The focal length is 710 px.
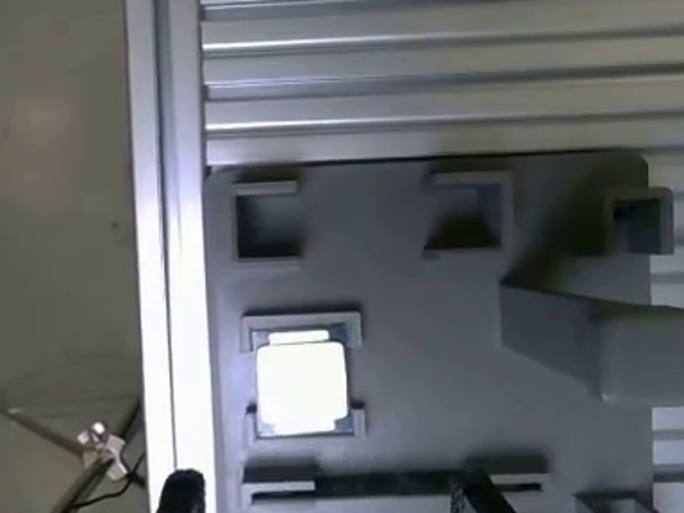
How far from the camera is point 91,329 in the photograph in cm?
108.3

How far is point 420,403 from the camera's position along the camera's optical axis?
1.140 ft

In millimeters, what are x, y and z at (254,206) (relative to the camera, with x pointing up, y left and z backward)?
(24, 43, -339)

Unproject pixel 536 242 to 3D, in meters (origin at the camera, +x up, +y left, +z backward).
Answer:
(0.006, -0.092, -0.352)

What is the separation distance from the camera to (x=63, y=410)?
107.9cm

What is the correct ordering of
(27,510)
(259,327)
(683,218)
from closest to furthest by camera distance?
1. (259,327)
2. (683,218)
3. (27,510)

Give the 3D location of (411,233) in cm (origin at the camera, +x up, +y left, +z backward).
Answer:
(1.1, -3.2, -34.5)

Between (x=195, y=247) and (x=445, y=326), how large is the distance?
12.8 cm

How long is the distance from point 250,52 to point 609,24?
0.173 meters

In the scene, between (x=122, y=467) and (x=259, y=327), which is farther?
(x=122, y=467)

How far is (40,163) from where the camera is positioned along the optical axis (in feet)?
3.544

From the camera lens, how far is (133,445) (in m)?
0.821

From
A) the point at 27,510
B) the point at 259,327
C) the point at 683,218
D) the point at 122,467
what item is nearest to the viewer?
the point at 259,327

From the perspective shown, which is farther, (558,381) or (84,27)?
(84,27)

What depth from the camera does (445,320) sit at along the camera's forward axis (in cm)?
34.7

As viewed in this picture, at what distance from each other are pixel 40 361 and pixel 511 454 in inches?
36.38

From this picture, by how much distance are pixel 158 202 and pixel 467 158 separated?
0.501 feet

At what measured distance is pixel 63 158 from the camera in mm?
1083

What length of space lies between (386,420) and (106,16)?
958 millimetres

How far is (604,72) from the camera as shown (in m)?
0.360

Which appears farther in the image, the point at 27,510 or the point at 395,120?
the point at 27,510

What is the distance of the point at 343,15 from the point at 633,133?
151 millimetres

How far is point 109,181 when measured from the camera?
1.089 metres
